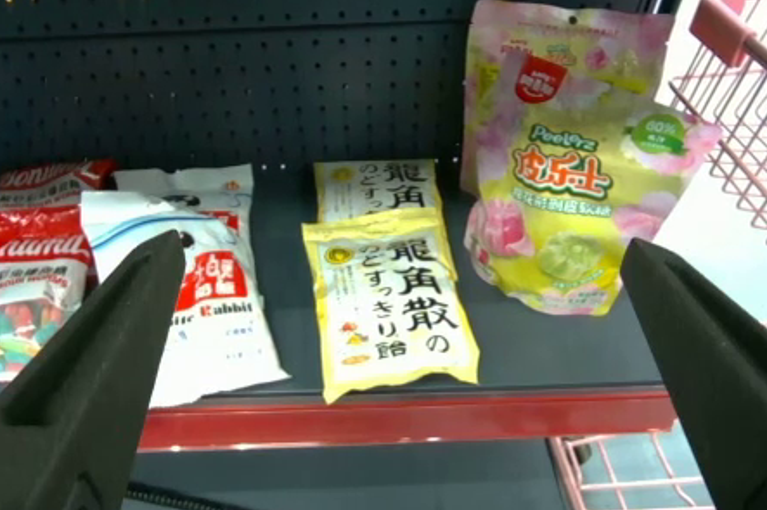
### Say the depth of the white candy bag seen at 201,296. In cm, please. Round it.
43

### check: width of the yellow bag seen at 392,296 < 30 cm?
Yes

### Given the yellow bag seen at 392,296 and the green-and-pink bag seen at 572,149, return the one closer to the camera.
green-and-pink bag

### Would a 8 cm slot accommodate the green-and-pink bag seen at 572,149 widthwise?
No

